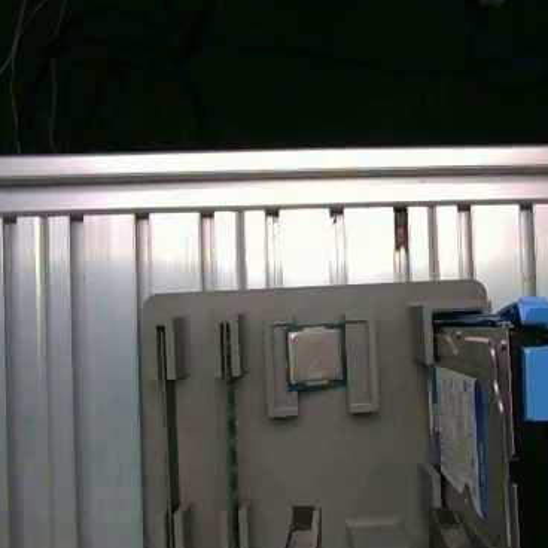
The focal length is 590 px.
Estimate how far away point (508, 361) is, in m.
0.212
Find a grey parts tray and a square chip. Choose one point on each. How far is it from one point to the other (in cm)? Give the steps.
Grey parts tray: at (210, 460), depth ≈ 35.0 cm
Square chip: at (313, 356), depth ≈ 34.6 cm
Offset across the image ≈ 8.8 cm
Depth offset = 35.0 - 34.6 = 0.4 cm
Straight-line distance = √(offset across the image² + depth offset²) = √(8.8² + 0.4²) = 8.8 cm
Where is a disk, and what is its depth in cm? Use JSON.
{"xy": [460, 423], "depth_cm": 27.7}
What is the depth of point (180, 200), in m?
0.362
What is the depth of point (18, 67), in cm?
116.4
